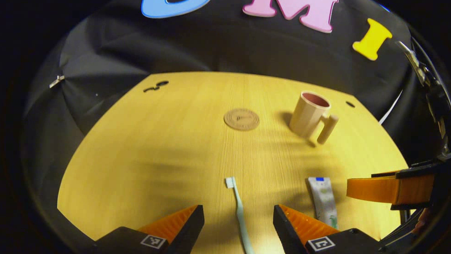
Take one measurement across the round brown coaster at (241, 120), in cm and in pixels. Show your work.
Actual size ≈ 9.4 cm
Edges: (223, 119), (259, 119)
Size in the image = 259 - 223 = 36 px
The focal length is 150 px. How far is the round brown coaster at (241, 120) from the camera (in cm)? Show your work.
Depth = focal length · actual size / size in the image = 150 · 9.4 / 36 = 39.2 cm
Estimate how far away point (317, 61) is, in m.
0.511
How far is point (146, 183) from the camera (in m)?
0.224
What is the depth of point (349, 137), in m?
0.373
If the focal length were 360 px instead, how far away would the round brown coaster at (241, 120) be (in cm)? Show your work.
Depth = focal length · actual size / size in the image = 360 · 9.4 / 36 = 94.0 cm
